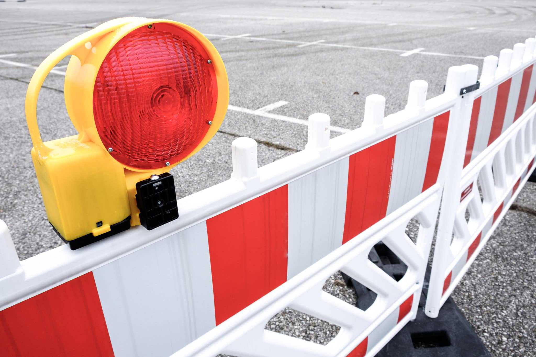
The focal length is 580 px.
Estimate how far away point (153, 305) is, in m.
0.848
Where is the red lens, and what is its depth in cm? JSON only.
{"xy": [154, 97], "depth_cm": 72.0}
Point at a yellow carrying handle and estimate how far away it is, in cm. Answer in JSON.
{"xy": [49, 68], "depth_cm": 66.6}
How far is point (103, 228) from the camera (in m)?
0.738
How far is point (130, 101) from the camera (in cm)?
70.4
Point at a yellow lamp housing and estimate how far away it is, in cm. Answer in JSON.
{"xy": [125, 124], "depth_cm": 71.4}
